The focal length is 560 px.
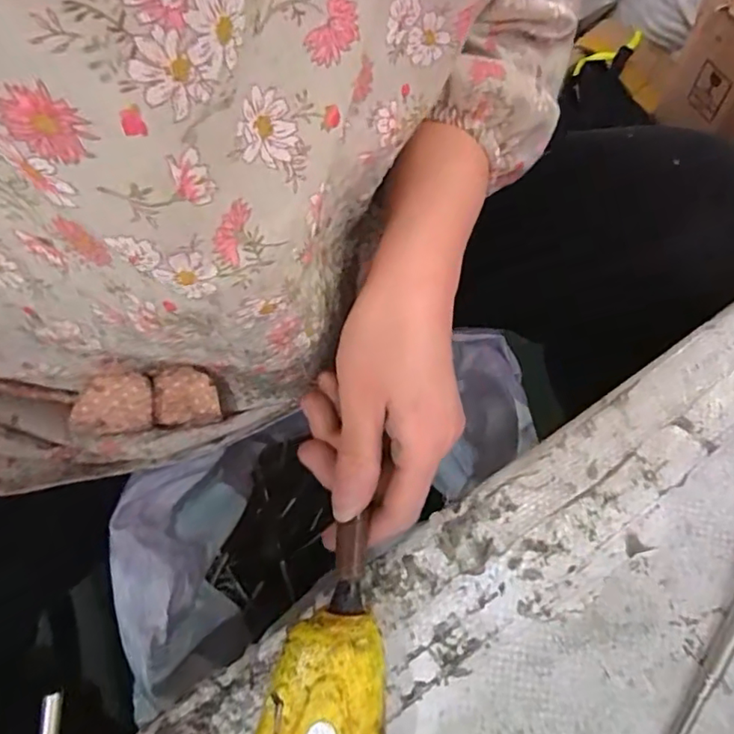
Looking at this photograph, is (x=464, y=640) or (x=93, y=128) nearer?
(x=93, y=128)

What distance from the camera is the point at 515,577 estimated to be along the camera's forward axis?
0.26 meters

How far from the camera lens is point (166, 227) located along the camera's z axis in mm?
157

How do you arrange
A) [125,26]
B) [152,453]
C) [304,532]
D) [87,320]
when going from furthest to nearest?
1. [304,532]
2. [152,453]
3. [87,320]
4. [125,26]

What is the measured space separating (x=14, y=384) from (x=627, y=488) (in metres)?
0.35

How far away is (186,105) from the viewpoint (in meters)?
0.13

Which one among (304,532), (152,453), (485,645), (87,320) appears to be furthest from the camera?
(304,532)

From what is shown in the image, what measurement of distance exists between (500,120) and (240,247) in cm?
17.4

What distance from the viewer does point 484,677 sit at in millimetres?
253

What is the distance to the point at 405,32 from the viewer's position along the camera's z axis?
209mm

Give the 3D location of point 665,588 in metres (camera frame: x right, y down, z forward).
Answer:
(0.140, 0.102, 0.255)

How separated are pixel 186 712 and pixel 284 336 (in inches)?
6.39

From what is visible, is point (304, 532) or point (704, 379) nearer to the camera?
point (704, 379)

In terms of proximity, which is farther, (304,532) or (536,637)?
(304,532)

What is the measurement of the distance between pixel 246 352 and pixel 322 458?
0.07 meters

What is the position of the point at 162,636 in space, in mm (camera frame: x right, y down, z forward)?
(-125, 168, 394)

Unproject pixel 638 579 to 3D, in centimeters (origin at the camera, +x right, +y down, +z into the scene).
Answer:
(12.8, 9.8, 25.7)

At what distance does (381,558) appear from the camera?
0.880 ft

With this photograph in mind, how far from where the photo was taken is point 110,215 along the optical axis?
0.15 metres

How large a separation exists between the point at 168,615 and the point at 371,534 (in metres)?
0.21

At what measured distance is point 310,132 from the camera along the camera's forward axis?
176 millimetres

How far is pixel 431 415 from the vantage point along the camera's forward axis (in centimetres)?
23.5

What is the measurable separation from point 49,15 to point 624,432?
26.7 centimetres
